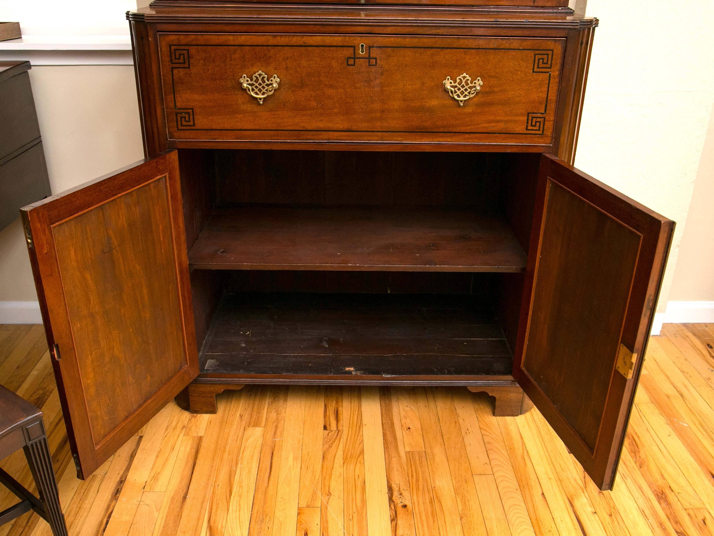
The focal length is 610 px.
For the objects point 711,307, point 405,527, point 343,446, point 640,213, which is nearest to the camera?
point 640,213

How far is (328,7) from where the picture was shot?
1.47 m

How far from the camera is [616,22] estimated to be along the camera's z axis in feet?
5.83

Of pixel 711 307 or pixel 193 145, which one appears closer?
pixel 193 145

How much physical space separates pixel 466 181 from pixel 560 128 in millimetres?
542

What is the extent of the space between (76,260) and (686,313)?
6.94 feet

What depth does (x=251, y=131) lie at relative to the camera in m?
1.48

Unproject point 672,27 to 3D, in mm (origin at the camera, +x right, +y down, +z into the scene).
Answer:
(927, -706, 1791)

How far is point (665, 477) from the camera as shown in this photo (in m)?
1.58

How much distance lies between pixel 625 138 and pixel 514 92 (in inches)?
26.2

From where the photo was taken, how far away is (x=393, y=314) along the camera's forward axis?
6.75ft

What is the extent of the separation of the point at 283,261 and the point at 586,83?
34.7 inches

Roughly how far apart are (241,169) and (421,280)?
0.73 m

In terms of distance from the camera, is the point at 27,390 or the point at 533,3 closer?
the point at 533,3

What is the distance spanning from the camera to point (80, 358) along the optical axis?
4.10ft

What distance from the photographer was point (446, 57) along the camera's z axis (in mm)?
1419

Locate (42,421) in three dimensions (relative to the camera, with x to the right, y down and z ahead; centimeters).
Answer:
(-57, 28, 111)

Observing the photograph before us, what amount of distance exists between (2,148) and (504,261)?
1461mm

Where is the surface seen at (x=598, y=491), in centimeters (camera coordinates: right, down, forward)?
(61, 57, 154)

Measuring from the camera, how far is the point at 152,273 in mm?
1446

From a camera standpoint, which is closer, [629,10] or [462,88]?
[462,88]

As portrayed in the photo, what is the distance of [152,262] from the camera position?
4.72 feet

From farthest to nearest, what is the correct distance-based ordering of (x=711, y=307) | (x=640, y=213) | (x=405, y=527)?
(x=711, y=307) → (x=405, y=527) → (x=640, y=213)
